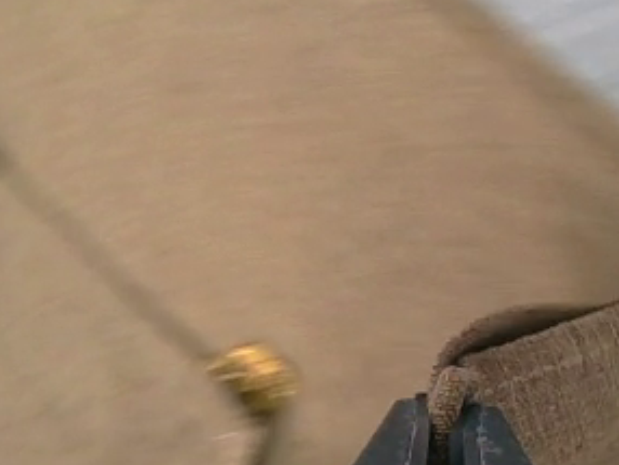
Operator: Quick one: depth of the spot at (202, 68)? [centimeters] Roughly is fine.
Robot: 31 cm
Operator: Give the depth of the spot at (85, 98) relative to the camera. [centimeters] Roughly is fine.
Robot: 34 cm
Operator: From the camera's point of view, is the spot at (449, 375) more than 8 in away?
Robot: No
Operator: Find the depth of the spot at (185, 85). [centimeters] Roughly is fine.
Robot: 31 cm
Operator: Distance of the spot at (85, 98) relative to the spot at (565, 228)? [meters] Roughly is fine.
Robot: 0.19 m
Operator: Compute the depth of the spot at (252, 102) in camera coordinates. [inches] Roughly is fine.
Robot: 12 in
